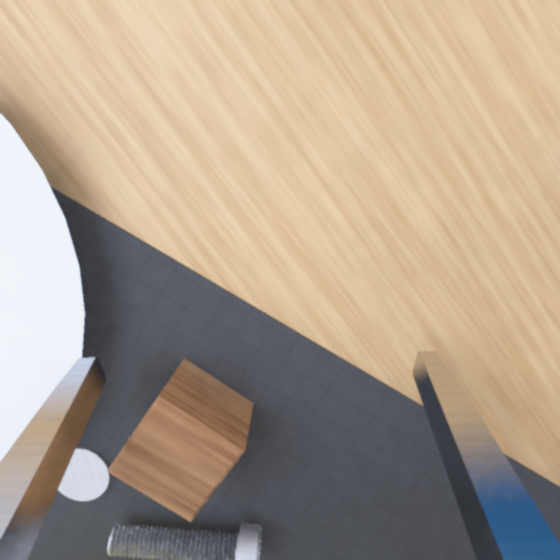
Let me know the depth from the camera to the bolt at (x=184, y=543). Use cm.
Its depth is about 15.8 cm.

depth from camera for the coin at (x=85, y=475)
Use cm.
I'd estimate 16.6 cm.

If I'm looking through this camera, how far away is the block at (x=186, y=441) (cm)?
12.6 cm or so.

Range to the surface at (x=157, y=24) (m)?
It's roughly 0.135 m from the lens.

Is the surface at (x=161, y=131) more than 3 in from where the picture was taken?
yes

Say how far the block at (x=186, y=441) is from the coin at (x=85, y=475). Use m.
Roughly 0.073 m in a straight line.

